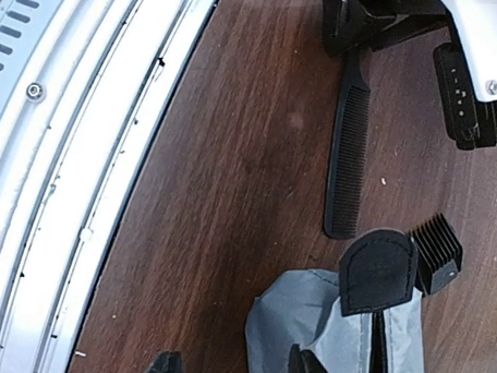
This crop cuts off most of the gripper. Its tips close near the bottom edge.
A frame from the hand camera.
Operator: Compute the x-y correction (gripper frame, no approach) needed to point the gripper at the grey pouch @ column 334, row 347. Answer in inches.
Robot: 1.6 in right and 1.2 in down
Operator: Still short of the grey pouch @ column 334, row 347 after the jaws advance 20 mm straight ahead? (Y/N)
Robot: Y
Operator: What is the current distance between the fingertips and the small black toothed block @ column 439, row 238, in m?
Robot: 0.224 m
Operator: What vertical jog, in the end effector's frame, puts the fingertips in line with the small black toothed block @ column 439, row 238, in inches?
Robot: 2.4 in down
